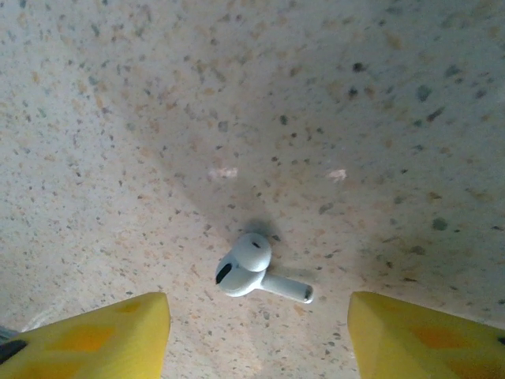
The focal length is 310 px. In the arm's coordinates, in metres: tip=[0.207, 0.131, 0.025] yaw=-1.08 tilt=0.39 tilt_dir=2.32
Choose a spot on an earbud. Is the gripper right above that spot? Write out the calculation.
Earbud: at (251, 271)
Spot straight below the gripper: (274, 272)
Gap right in the image ≈ -0.006 m
Gap up in the image ≈ 0.006 m
Image right, in the arm's axes = (cos(yaw), sin(yaw)) = (cos(-1.08), sin(-1.08)) = (0.471, -0.882)
Image up, in the arm's axes = (-sin(yaw), cos(yaw)) = (0.882, 0.471)
Move = gap right × image right + gap up × image up = -0.006 × (0.471, -0.882) + 0.006 × (0.882, 0.471) = (0.002, 0.008) m
Goal = tip + move = (0.207, 0.131) + (0.002, 0.008) = (0.209, 0.139) m
Distance to move = √(0.002² + 0.008²) = 0.008 m
Lined up (within 0.02 m)? 0.008 < 0.02, so yes
